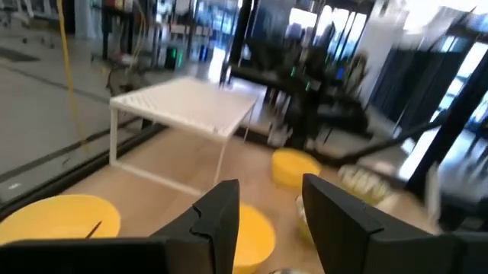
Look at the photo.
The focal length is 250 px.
How far above or below the gripper's pointing line is the yellow bowl at (256, 236) in the wrist camera image in millimeters? Format: JSON Positive means up.
Answer:
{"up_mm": -215}
i need the depth for the yellow bowl at (256, 236)
[millimeters] Format: JSON
Answer:
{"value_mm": 380}
